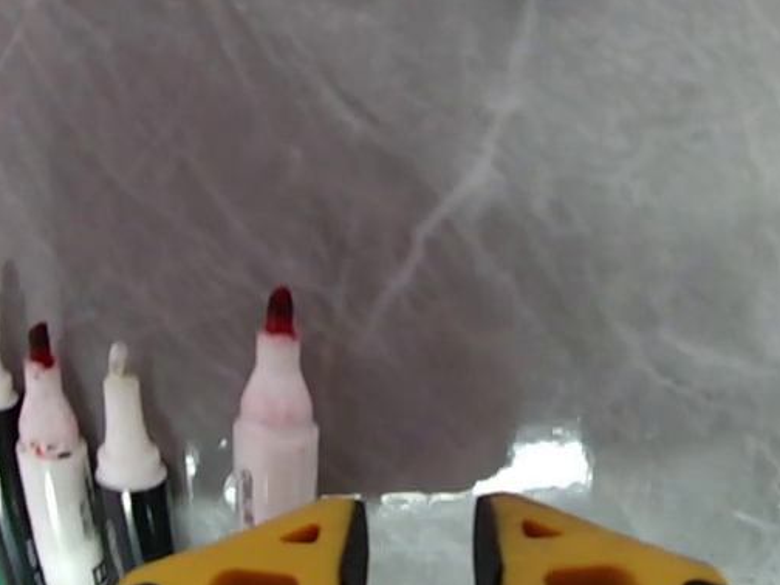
If the picture were mirrored top-to-bottom, would the black pen seen at (133, 485) then sit nearer the top edge than the red-tipped pen seen at (279, 314)?
Answer:
Yes.
Which side of the frame should the arm head for if it wants to touch the black pen seen at (133, 485): right or left?
Answer:
Left.
If a tool must reach the black pen seen at (133, 485) from the side not facing the white pen seen at (276, 429), is that right or left, from the camera's view?
Answer:
Left.
If the gripper ignored the item closer to the image's top edge, which of the red-tipped pen seen at (279, 314) or the white pen seen at (276, 429) would it pick?
Answer:
The white pen.
